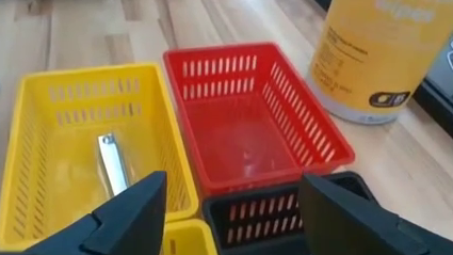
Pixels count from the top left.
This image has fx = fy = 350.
- If the yellow basket at x=51, y=210 swapped spots with whatever lies at the centre of the frame, would the centre item head left or right?
- left
- Which way, left or right, should the yellow basket at x=51, y=210 be pushed, as seen from the camera, to bring it to the middle of the picture?
- right
